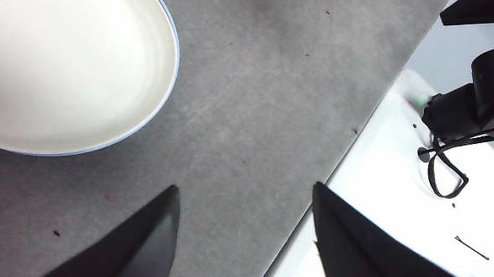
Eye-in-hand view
Q: How far is the white plate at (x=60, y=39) from where the fingertips are in metres?
A: 0.267 metres
